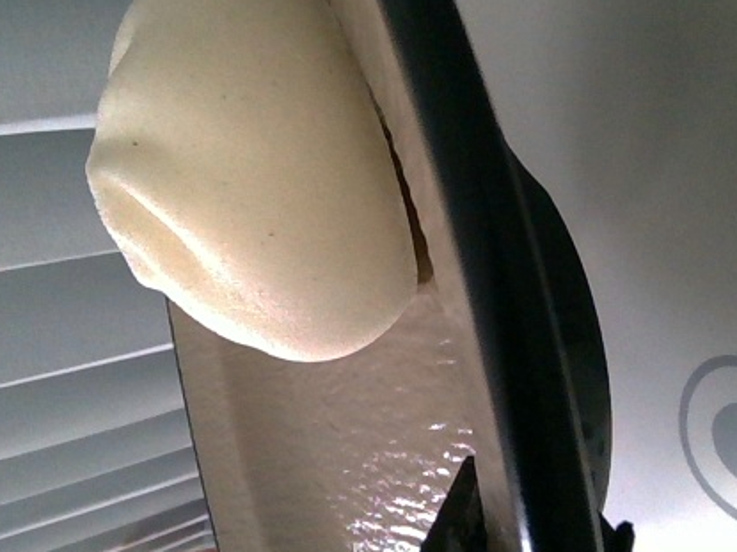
**Question:** How far from the camera would you say the spot at pixel [590, 110] is, in centimeters? Tell me briefly.
**Answer:** Measured from the camera, the spot at pixel [590, 110] is 16.0 cm away.

**Question:** Find the depth of the spot at pixel [519, 4]. [centimeters] Tell me briefly.
**Answer:** The distance from the camera to the spot at pixel [519, 4] is 17.7 cm.

**Question:** is the spot at pixel [402, 63] more distant from the lens than the spot at pixel [64, 29]
**Answer:** No.

**Question:** From where this photo was taken, how far away is the spot at pixel [592, 86], in centimeters? Tell me briefly.
**Answer:** Measured from the camera, the spot at pixel [592, 86] is 15.8 cm away.

**Question:** Where along the depth axis is the spot at pixel [668, 222], counting from the camera, in centimeters? Tell me briefly.
**Answer:** Seen from the camera, the spot at pixel [668, 222] lies at a depth of 14.3 cm.

**Question:** 4 cm — is the spot at pixel [483, 457] closer than that to the camera?
**Answer:** No.

